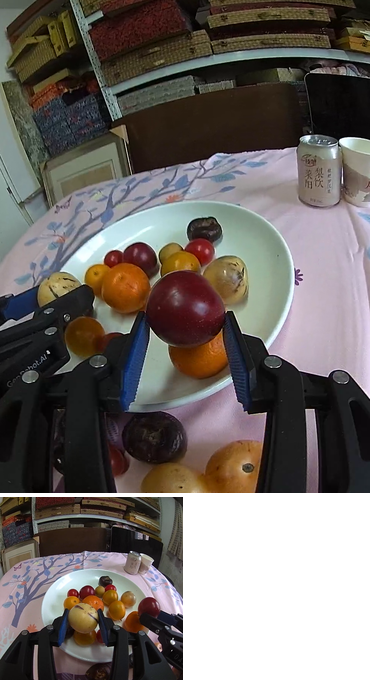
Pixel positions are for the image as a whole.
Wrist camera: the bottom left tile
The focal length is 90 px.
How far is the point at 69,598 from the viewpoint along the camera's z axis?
16.7cm

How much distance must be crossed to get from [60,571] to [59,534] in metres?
0.774

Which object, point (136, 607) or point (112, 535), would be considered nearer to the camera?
point (136, 607)

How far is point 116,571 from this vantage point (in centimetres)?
34.9

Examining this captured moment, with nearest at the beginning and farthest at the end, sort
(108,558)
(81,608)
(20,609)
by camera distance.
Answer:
(81,608), (20,609), (108,558)

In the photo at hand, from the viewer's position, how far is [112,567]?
0.369m

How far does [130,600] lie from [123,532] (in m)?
0.970

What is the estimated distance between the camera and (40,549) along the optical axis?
0.825 metres

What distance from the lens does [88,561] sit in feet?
1.264

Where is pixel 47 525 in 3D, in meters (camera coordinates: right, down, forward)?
(-0.499, -0.757, 0.732)

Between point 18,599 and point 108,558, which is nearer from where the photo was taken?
point 18,599

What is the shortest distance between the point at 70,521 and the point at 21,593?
1.036 m

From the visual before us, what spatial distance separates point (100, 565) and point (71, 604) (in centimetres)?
25.5

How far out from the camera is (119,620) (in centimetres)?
16.7

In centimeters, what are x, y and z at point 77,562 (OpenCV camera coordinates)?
(-5.9, -11.8, 37.3)

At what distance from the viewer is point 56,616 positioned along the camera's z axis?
0.537 feet

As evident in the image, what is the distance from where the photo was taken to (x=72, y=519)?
2.635 feet
